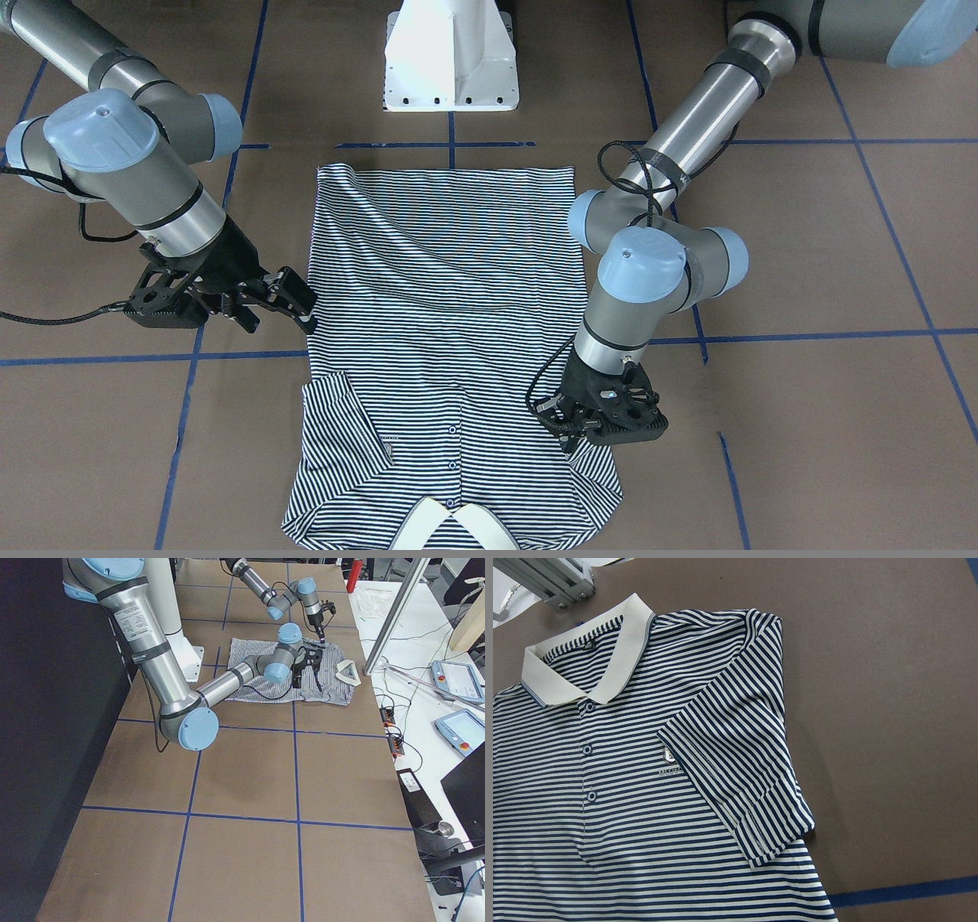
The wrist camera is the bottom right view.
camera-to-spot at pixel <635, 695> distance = 37.7 centimeters
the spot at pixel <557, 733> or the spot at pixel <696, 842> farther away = The spot at pixel <557, 733>
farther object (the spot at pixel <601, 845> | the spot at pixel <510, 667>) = The spot at pixel <510, 667>
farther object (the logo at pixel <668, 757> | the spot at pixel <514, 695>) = The spot at pixel <514, 695>
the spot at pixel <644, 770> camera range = 35.3 centimeters
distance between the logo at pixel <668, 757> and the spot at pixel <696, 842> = 8.7 centimeters
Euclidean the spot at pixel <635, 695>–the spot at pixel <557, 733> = 10.8 centimeters
